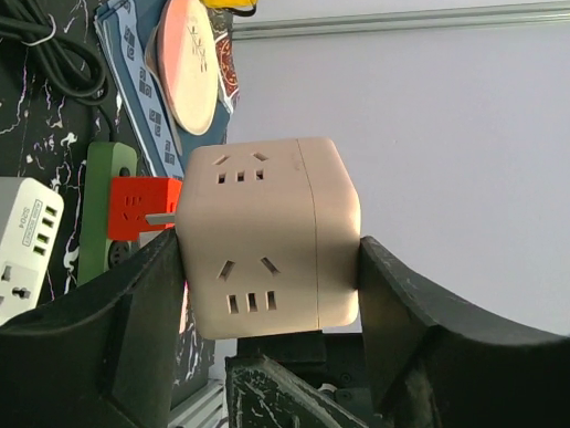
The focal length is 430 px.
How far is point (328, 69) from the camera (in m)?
0.90
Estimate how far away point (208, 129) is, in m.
0.74
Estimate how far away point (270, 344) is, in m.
0.24
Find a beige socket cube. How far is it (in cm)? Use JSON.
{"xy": [268, 240], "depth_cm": 12.8}
